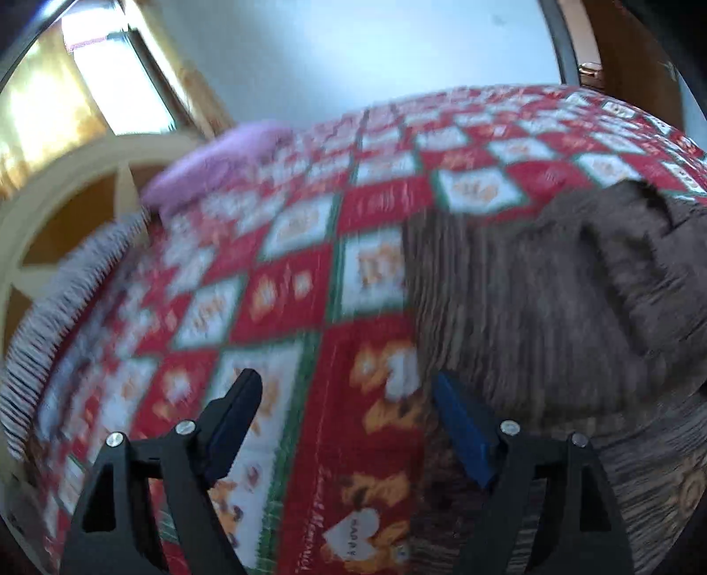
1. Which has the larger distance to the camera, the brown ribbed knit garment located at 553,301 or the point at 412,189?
point at 412,189
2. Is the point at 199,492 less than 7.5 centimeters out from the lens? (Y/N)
Y.
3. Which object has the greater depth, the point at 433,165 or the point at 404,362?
point at 433,165
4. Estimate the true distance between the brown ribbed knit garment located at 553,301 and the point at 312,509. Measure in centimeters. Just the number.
16.8
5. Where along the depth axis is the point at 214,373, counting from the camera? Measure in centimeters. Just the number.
19.6
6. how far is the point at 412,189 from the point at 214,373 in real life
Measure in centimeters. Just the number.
26.2
